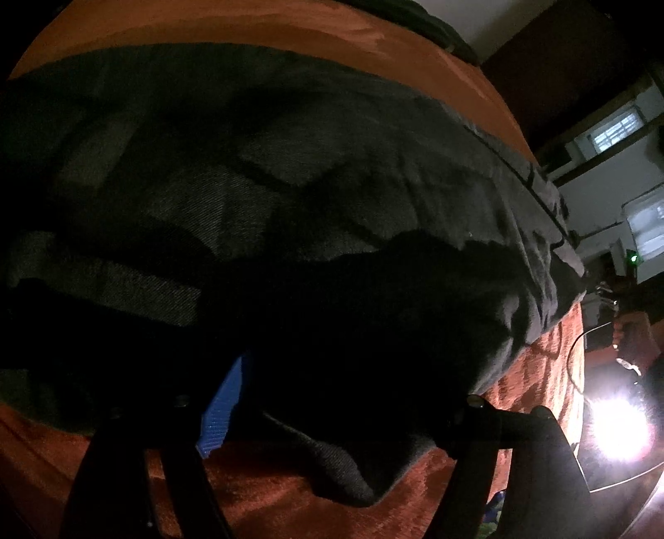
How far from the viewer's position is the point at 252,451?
8.7cm

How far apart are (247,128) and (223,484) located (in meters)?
0.180

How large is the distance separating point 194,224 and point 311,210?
5.7cm

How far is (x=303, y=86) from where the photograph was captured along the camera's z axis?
140 millimetres

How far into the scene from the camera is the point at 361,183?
0.139 metres

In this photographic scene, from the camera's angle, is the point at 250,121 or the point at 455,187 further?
the point at 455,187

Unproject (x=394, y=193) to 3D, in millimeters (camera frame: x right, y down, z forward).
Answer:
(38, -52, 146)

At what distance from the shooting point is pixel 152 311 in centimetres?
8.6

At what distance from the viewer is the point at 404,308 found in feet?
0.416

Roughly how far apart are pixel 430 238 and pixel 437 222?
1.4 centimetres

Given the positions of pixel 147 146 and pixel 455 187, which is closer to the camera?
pixel 147 146

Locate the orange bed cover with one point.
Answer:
[248, 25]

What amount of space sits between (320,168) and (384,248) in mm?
57

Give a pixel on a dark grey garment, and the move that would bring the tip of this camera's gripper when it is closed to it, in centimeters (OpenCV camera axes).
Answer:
[332,186], offset (0.0, -8.4, 0.1)

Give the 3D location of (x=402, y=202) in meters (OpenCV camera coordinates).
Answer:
(0.043, -0.046, 0.147)

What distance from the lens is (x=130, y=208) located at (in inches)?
3.50

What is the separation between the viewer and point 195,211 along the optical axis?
0.101 m

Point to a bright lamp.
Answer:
[618, 427]

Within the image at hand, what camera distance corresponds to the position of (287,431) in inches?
3.57

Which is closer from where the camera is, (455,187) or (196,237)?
(196,237)
